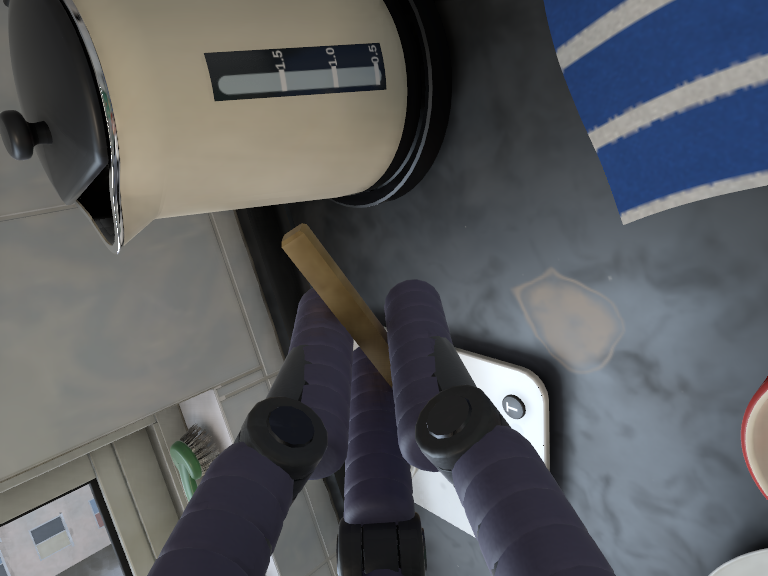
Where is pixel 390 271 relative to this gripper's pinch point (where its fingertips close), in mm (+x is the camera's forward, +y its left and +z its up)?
(331, -8, 29)

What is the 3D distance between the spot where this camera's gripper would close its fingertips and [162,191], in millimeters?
205

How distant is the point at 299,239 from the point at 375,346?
30mm

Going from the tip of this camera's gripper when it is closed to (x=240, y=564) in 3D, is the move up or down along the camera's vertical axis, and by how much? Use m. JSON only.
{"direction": "down", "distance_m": 0.020}

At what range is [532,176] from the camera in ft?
1.11

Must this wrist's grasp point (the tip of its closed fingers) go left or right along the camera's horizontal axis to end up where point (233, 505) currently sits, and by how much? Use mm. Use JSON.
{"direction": "left", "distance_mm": 17}

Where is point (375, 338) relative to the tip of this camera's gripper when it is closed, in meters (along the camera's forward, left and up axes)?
(-0.008, -0.001, 0.004)

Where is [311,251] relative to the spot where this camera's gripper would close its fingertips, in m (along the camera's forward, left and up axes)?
(-0.018, 0.012, 0.022)

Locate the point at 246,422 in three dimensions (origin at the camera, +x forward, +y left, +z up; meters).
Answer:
(0.086, 0.022, -0.021)

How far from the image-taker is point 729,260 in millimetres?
275

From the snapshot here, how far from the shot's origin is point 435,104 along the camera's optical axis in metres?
0.35

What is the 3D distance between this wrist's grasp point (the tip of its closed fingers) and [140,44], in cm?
20.9

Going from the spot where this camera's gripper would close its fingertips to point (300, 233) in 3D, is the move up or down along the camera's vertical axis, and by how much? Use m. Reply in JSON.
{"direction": "up", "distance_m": 0.026}

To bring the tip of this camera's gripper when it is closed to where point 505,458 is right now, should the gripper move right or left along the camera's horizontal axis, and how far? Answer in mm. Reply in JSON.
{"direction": "right", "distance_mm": 20}

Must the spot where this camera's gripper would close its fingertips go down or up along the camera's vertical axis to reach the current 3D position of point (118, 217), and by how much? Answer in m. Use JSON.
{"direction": "up", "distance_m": 0.051}

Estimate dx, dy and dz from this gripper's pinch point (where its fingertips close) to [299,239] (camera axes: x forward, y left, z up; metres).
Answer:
(-0.019, 0.014, 0.025)

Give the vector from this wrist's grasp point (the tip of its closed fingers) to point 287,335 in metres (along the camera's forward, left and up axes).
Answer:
(0.407, 0.092, -0.032)

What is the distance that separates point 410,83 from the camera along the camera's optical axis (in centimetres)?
34.9
